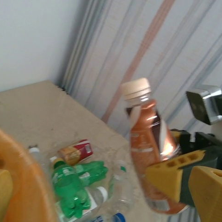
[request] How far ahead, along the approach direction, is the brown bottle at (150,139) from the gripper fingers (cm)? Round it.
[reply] approximately 10 cm
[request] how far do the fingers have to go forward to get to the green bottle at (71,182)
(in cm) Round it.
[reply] approximately 21 cm
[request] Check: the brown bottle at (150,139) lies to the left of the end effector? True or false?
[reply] false
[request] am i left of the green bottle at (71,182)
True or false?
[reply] false
